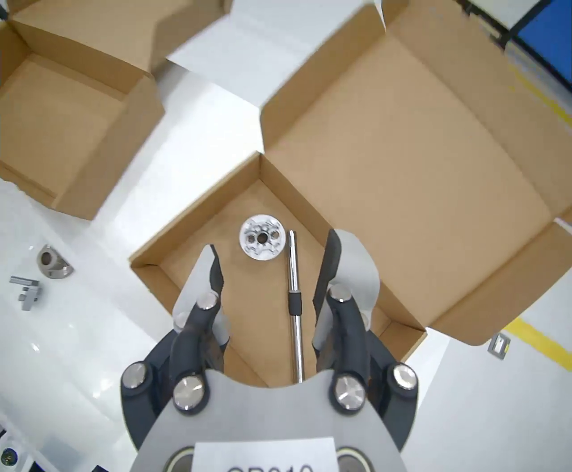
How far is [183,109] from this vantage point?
343mm

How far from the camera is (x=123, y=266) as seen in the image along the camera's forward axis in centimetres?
30.3

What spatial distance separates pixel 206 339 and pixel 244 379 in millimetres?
228

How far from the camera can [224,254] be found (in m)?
0.315

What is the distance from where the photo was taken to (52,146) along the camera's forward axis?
0.314 metres

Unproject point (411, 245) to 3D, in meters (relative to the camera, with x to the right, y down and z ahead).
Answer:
(0.161, 0.014, 0.250)

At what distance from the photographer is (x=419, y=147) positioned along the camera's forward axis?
9.46 inches

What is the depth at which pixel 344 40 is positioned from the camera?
0.202 meters

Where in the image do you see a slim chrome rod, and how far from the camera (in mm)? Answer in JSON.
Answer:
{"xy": [294, 308], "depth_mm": 290}

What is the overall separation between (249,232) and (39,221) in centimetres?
31.9

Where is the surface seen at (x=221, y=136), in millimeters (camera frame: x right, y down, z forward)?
(-92, -156, 342)

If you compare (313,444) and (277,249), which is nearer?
(313,444)

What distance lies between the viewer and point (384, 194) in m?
0.252

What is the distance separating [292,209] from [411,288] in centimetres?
18.6

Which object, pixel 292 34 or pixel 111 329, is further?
pixel 292 34

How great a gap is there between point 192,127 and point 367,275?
1.179 feet

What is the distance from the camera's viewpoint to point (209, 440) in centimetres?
4.9

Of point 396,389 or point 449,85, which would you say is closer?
point 396,389
